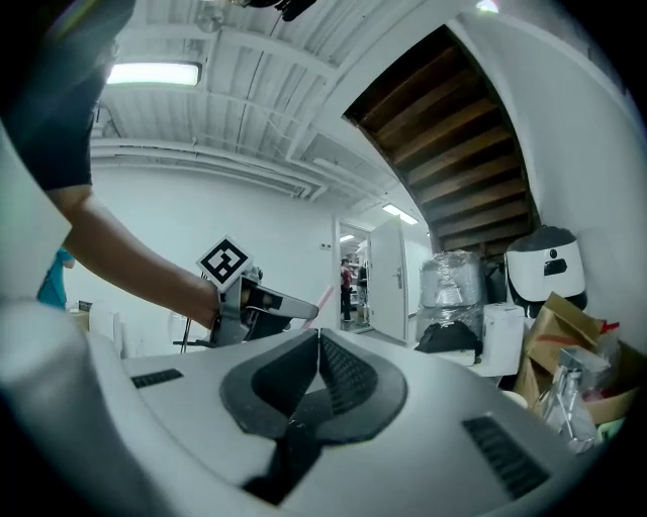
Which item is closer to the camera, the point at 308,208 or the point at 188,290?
the point at 188,290

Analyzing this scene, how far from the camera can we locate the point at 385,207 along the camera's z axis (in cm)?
260.6

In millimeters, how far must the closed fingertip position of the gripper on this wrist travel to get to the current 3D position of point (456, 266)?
1334

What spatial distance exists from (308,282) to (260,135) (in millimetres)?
2070

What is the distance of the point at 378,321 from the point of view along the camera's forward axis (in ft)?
8.453

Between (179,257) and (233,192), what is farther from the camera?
(233,192)

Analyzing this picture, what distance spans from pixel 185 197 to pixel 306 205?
5.696 ft

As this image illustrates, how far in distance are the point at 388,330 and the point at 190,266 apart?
2.964 metres

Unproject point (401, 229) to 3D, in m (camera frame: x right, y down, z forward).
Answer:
(1.297, -0.400, 2.272)

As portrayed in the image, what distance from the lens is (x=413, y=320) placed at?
108.34 inches

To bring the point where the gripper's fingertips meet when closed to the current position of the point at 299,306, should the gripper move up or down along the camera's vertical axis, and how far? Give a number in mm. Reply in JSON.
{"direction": "down", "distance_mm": 25}

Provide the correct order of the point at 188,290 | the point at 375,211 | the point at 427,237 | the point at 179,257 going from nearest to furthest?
the point at 188,290, the point at 179,257, the point at 375,211, the point at 427,237

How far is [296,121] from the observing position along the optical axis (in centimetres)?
122.6

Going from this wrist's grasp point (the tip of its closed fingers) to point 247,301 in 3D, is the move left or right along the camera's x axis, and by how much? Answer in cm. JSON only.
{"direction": "left", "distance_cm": 10.0}

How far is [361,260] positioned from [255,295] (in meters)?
3.755

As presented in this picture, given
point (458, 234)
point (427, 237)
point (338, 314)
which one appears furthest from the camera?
point (427, 237)

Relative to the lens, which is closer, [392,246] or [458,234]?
[458,234]

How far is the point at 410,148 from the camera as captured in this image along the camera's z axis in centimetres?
120.7

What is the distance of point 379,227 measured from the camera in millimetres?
2816

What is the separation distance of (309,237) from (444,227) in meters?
1.909

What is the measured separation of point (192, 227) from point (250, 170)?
0.996 meters

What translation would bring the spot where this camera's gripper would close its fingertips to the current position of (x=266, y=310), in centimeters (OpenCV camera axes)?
(-7.3, 2.9, 10.2)

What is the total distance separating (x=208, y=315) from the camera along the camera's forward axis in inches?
6.75

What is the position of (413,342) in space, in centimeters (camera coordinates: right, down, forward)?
(132.7, 126.6, 180.8)

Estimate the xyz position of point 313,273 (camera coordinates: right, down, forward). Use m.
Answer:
(-0.109, 0.278, 2.257)

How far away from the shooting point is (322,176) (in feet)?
7.005

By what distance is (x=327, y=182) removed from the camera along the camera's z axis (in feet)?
7.359
